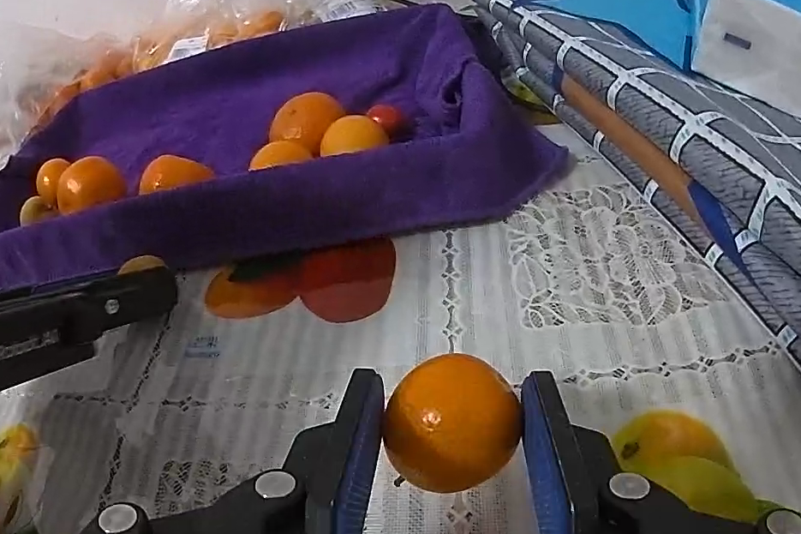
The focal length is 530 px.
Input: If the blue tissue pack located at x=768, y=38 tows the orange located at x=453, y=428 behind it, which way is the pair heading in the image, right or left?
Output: Right
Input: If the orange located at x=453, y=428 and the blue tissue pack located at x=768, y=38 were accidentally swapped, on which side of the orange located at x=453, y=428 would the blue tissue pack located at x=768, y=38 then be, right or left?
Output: Left
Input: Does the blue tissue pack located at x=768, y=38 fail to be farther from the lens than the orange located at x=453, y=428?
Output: No
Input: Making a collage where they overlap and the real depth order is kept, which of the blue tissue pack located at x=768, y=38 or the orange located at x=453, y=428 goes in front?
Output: The orange
